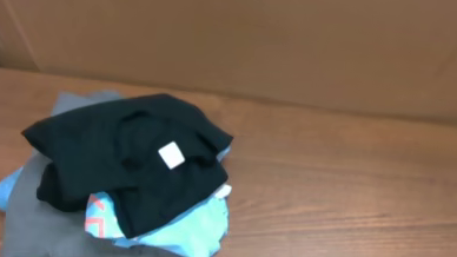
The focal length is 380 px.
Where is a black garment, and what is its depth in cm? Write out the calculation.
Pixel: (100, 142)
Edges: (37, 188), (227, 145)
Apparent size = √((227 − 37)² + (188 − 145)²) = 195 px
True size ≈ 27.8 cm
Depth = focal length × true size ÷ apparent size = 380 × 27.8 ÷ 195 = 54.2 cm
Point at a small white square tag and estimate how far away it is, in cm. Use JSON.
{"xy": [171, 155], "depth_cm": 56.7}
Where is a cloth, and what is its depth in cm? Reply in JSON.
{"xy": [46, 237], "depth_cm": 54.2}
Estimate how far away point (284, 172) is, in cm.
74.1
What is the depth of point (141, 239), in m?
0.52
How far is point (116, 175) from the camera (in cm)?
50.5
